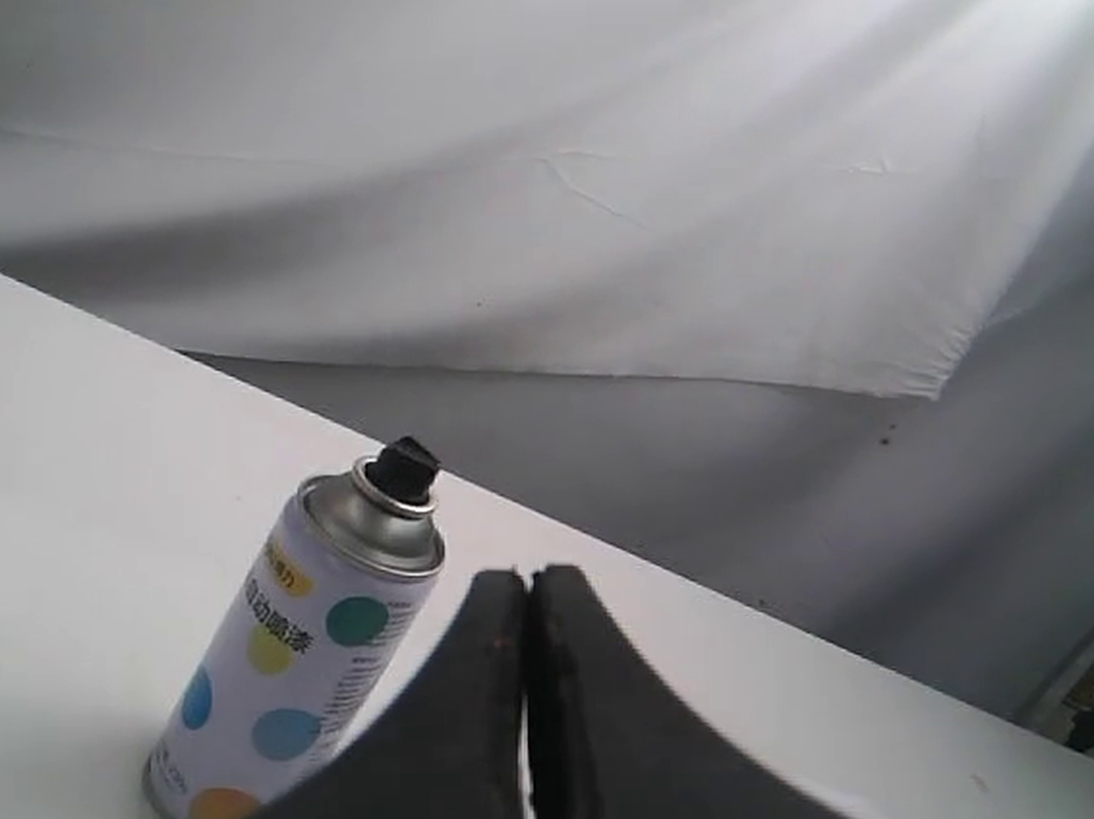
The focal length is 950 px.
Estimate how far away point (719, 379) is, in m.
1.019
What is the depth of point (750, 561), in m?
1.150
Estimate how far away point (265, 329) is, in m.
0.927
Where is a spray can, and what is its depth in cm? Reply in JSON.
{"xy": [292, 665], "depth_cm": 32.0}
